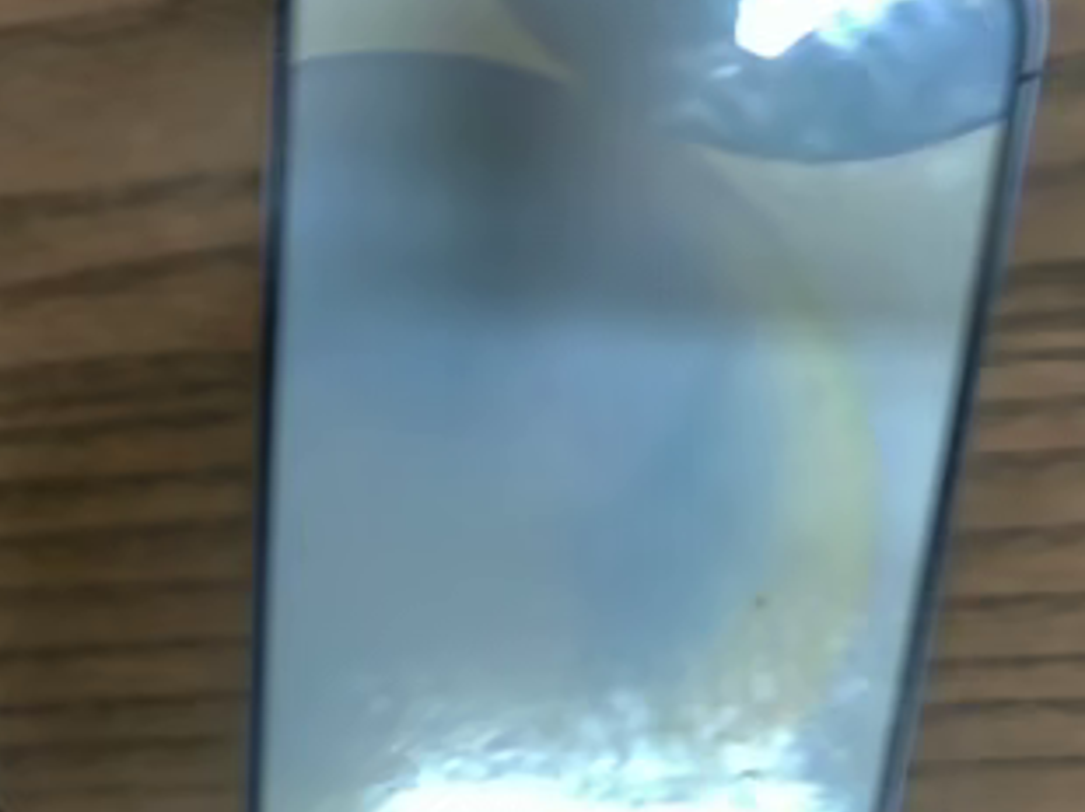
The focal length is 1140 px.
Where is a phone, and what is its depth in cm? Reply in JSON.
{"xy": [652, 120], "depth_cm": 11.4}
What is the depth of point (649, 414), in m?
0.12
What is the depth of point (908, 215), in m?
0.12
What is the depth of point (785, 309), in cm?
11.8
